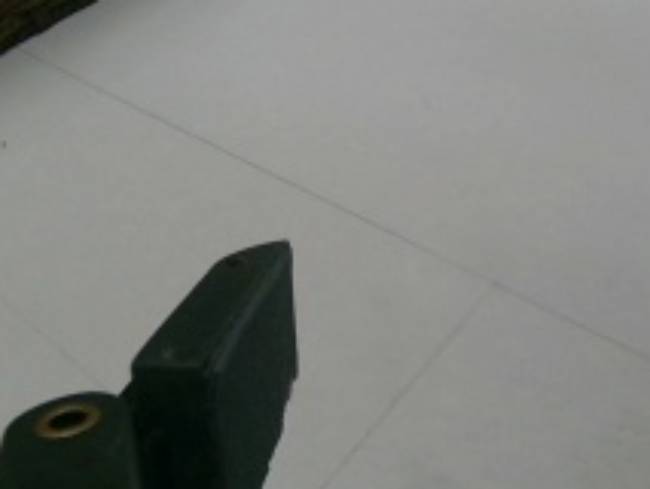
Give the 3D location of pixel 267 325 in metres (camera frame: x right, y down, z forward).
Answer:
(-0.007, 0.010, 0.087)

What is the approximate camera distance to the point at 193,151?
272 mm

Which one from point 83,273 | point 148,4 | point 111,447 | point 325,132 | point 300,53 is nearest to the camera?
point 111,447

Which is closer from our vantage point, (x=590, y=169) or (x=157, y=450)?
(x=157, y=450)

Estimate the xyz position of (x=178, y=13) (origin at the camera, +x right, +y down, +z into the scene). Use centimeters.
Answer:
(-7.2, -11.7, 35.4)

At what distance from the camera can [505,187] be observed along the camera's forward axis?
223 mm

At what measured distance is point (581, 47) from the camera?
10.63 inches

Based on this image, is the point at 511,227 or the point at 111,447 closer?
the point at 111,447

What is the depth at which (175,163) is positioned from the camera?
0.269 meters

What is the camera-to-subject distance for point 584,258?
19.5 cm

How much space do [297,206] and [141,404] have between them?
17.0 cm

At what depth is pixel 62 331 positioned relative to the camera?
0.221 m

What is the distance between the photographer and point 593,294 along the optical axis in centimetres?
18.6

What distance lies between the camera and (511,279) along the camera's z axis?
7.73 inches

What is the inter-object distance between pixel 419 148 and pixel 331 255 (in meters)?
0.058

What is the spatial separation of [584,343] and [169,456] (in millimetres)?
136

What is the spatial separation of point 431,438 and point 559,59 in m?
0.177

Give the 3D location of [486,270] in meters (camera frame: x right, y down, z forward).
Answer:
(0.050, 0.008, 0.201)

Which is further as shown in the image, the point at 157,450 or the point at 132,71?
the point at 132,71

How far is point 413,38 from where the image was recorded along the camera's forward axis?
0.299 m

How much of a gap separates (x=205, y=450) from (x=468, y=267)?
0.475 ft

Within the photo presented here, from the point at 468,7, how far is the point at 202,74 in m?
0.126

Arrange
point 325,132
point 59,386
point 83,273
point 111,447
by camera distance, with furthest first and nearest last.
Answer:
point 325,132, point 83,273, point 59,386, point 111,447
